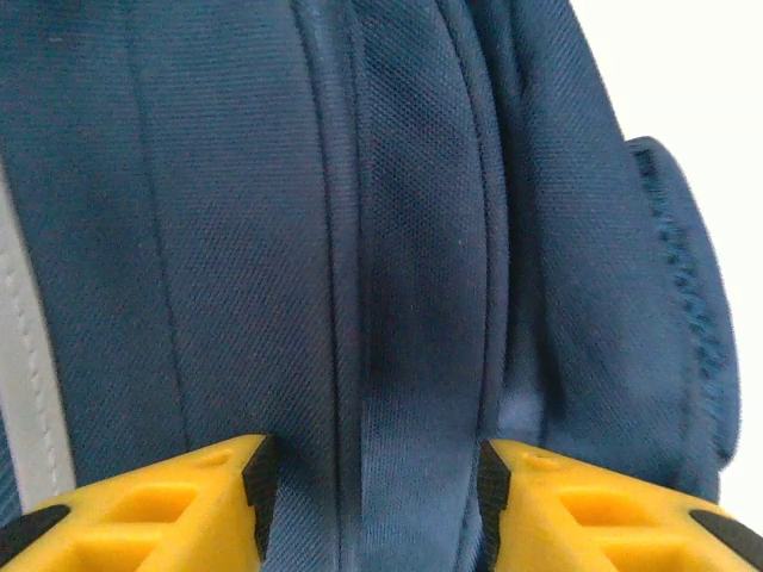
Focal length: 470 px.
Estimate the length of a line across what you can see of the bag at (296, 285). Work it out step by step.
Real span ≈ 14.4 cm
Opposite edges: (38, 285), (720, 285)
Apparent span = 720 - 38 = 682 px
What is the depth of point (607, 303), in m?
0.089
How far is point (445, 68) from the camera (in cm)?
8.4
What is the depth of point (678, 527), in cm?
6.0
